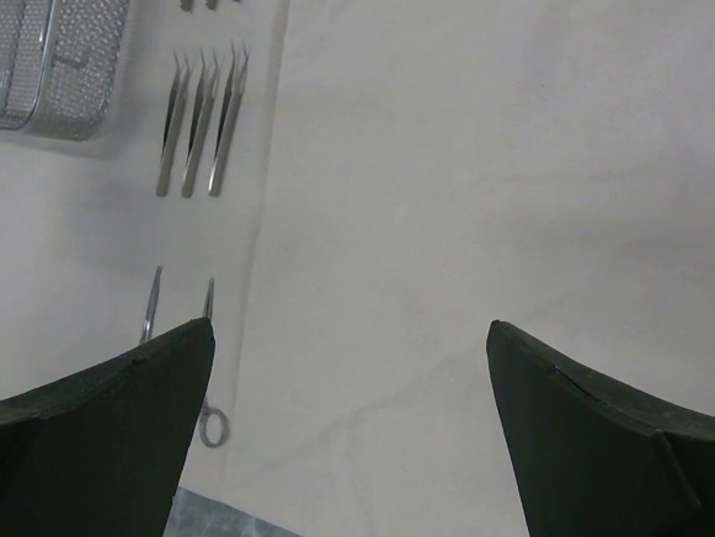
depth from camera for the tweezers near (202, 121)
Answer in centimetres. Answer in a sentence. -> The photo places the tweezers near (202, 121) at a depth of 38.9 centimetres.
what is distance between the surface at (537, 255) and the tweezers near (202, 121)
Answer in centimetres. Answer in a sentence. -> In the real scene, the surface at (537, 255) and the tweezers near (202, 121) are separated by 27.7 centimetres, point to point.
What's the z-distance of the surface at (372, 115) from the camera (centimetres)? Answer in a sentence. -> The surface at (372, 115) lies at roughly 32.9 centimetres from the camera.
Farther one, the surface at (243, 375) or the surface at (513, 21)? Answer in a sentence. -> In terms of distance to the camera, between the surface at (243, 375) and the surface at (513, 21) the larger belongs to the surface at (243, 375).
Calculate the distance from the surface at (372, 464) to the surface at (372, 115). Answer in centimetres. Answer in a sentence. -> The distance separating the surface at (372, 464) and the surface at (372, 115) is roughly 23.3 centimetres.
